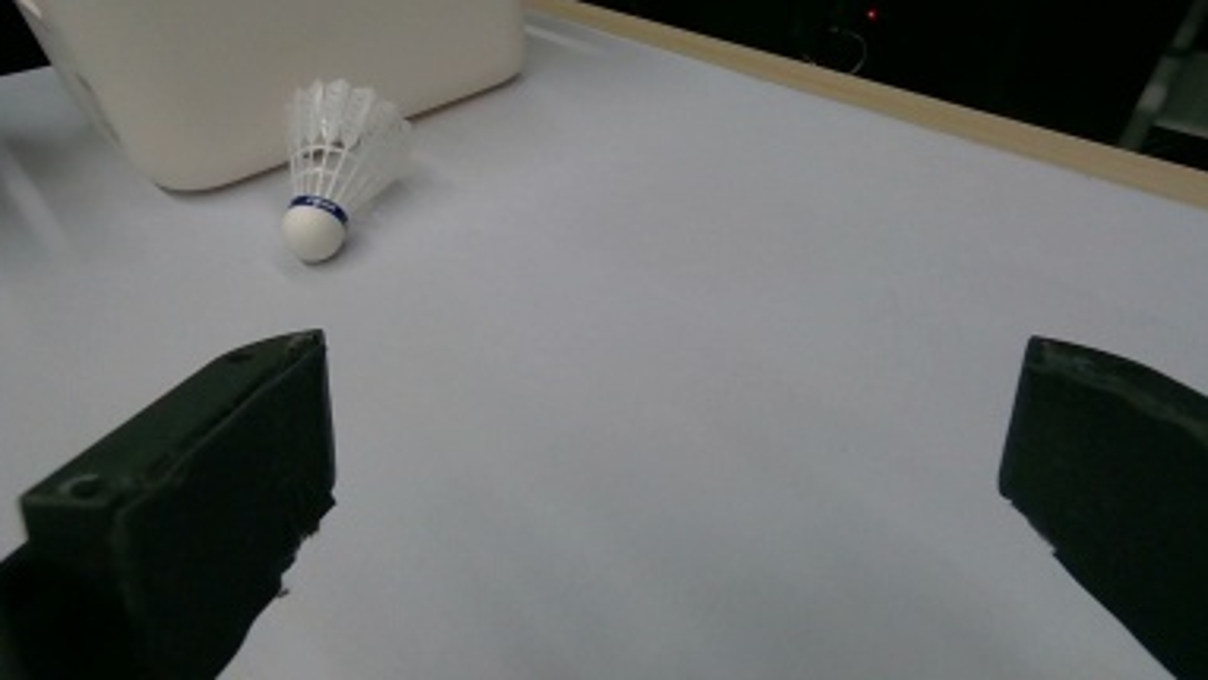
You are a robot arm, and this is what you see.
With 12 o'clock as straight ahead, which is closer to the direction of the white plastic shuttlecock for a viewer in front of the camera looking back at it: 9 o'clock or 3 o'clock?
3 o'clock

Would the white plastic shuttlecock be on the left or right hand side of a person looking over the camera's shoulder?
left

